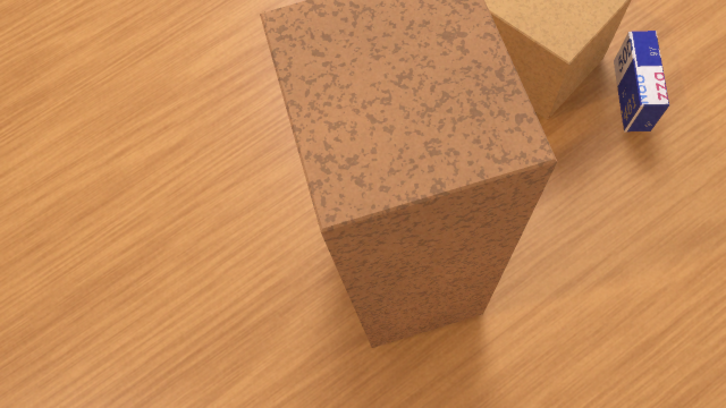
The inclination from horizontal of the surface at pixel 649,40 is 0 deg.
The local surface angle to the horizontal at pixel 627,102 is 90 deg.
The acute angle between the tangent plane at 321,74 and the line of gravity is 90 deg.
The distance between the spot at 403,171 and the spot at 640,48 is 0.29 m.
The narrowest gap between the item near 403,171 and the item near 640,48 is 0.13 m.
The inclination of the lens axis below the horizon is 68 deg.
